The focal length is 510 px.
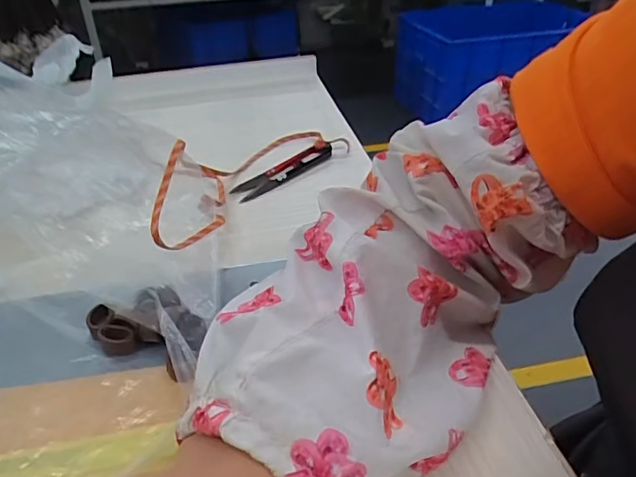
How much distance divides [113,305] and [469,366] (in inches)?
7.78

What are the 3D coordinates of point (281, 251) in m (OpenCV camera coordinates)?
(-0.026, 0.009, 0.347)

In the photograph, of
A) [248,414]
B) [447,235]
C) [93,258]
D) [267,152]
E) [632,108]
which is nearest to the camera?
[248,414]

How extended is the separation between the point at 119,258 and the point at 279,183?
14.5cm

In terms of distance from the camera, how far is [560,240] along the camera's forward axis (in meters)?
0.239

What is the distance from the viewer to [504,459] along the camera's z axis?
226 millimetres

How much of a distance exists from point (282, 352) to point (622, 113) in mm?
159

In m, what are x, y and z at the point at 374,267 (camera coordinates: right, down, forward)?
(0.024, 0.013, 0.222)

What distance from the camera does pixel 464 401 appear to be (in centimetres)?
23.1

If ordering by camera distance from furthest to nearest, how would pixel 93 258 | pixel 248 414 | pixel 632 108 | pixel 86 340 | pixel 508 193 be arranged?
pixel 93 258, pixel 86 340, pixel 508 193, pixel 632 108, pixel 248 414

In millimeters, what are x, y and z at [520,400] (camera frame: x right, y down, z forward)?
(100, 80, 254)

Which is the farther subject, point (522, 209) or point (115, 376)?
point (115, 376)

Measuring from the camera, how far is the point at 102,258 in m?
0.337

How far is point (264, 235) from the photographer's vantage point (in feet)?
1.203

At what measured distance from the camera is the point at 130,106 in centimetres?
53.9

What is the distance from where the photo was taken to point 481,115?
23.8 cm

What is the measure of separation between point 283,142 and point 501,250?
0.935ft

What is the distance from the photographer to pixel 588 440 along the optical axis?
1.253ft

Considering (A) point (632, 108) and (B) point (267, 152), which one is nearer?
(A) point (632, 108)

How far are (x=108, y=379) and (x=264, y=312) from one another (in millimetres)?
116

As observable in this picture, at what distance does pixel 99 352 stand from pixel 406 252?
17.1cm

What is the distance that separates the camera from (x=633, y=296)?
0.210m

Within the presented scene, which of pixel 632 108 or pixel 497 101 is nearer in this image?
pixel 632 108
